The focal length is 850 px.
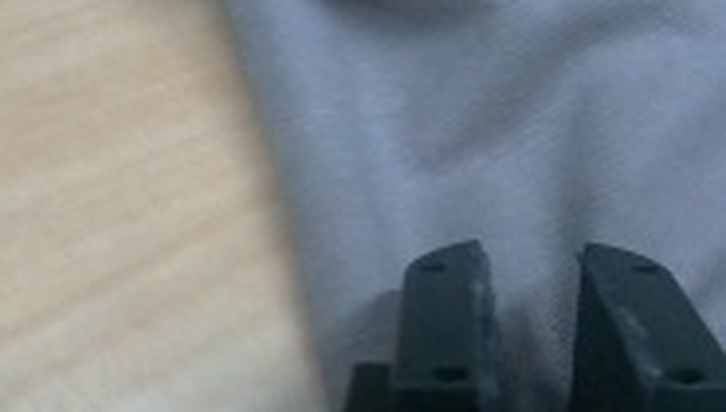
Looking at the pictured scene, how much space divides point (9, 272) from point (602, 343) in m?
0.09

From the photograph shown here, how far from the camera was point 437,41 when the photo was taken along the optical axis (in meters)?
0.13

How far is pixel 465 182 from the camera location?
4.53 inches

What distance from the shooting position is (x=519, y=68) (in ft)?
0.41

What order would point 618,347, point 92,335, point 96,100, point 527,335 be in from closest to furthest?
point 618,347
point 527,335
point 92,335
point 96,100

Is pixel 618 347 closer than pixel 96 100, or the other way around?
pixel 618 347

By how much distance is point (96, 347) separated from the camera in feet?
0.39

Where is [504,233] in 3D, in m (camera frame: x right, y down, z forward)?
(0.018, 0.004, 0.108)

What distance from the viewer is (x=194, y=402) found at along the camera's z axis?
0.11 m

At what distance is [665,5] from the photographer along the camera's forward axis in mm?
134

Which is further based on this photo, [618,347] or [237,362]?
[237,362]

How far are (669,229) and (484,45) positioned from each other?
4.1 centimetres

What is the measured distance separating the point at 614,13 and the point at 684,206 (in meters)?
0.04

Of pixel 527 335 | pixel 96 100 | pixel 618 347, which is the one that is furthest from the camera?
pixel 96 100

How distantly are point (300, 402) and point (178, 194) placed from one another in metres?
0.04

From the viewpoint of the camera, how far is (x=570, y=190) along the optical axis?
0.367 ft

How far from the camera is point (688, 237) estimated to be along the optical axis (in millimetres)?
106

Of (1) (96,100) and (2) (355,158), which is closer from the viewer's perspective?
(2) (355,158)

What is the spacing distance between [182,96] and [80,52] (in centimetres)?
2.1

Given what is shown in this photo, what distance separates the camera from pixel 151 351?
0.387 ft

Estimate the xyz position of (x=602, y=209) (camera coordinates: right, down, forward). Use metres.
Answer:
(0.031, 0.000, 0.109)

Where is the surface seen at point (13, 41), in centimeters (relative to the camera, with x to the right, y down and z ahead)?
(-5.8, -2.7, 15.4)

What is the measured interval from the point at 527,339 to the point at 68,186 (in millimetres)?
76
